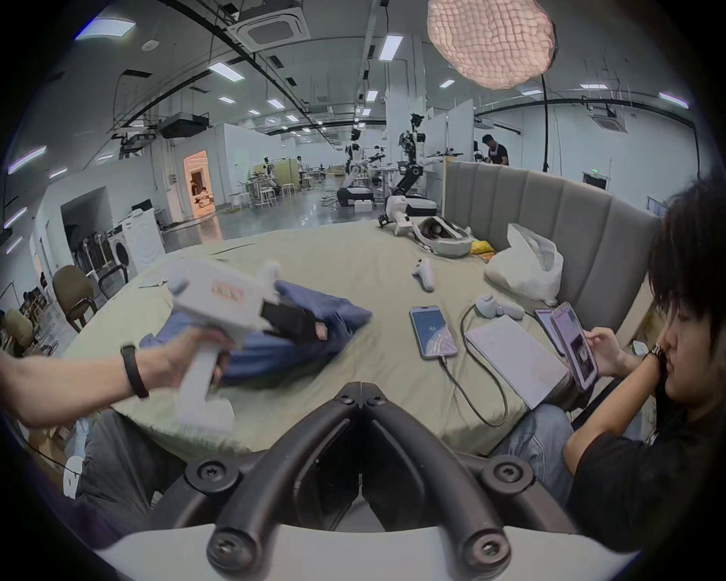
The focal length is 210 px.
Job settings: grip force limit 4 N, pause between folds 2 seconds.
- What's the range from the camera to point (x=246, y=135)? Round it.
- 5.4 metres
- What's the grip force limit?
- The grip force limit is 4 N.
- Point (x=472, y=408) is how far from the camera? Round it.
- 0.3 metres
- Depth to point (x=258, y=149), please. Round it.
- 5.9 metres
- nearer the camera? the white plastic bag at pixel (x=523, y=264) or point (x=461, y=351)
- point (x=461, y=351)
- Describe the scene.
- A bed with a pale green cover and a padded grey headboard stands in a large, brightly lit indoor space. Someone on the left holds a white handheld device over blue cloth, and a dark-haired person on the right looks at a phone. Robotic equipment, chairs and other people are visible in the background.
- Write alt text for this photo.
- A hand holds a white gripper device over blue fabric on a bed in a large workshop, while a person nearby looks at a phone.
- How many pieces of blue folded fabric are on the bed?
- Just one
